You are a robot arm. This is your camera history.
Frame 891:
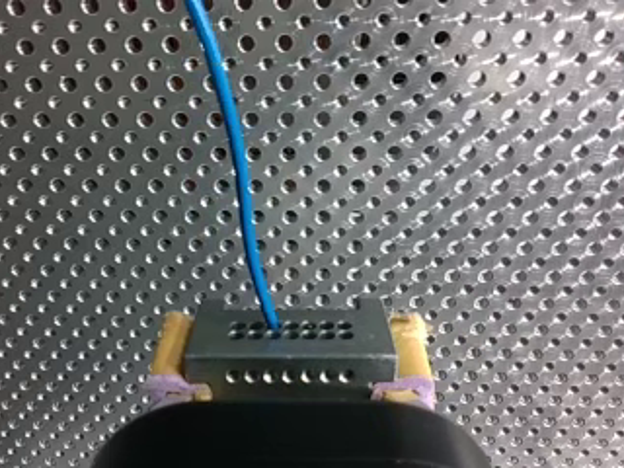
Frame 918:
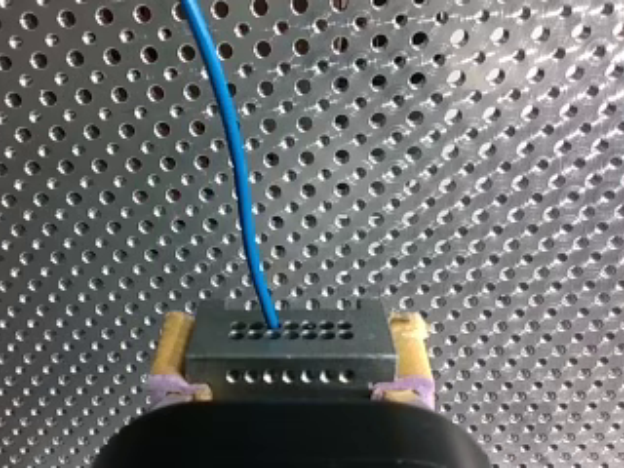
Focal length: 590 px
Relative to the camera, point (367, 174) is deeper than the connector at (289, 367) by 22.8 cm.
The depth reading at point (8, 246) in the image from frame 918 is 36.4 cm.
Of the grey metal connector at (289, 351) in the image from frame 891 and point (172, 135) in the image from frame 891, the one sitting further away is point (172, 135) in the image from frame 891.
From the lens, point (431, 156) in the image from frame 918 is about 33.2 cm away.
